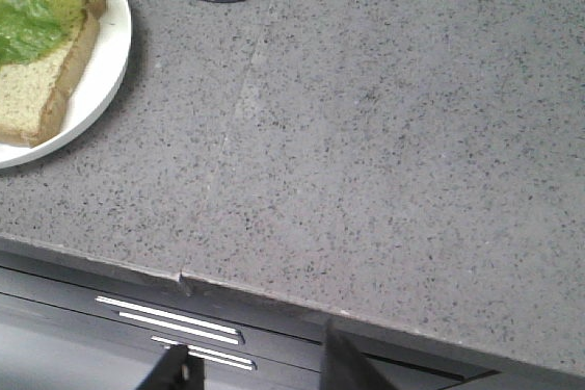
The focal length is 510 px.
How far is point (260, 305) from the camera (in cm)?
31.1
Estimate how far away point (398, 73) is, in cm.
33.6
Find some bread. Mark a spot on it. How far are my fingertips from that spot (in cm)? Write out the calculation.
Where the fingertips would meet: at (262, 378), depth: about 11.7 cm
Bread: at (25, 109), depth: about 31.8 cm
Forward = object depth - fingertip depth = 31.8 - 11.7 = 20.1 cm
Right of the fingertips: about -14.1 cm
Down from the fingertips: about -11.1 cm
Straight-line distance = sqrt(forward^2 + right^2 + down^2) = sqrt(20.1^2 + (-14.1)^2 + (-11.1)^2) = 26.9 cm
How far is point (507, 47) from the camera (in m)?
0.338
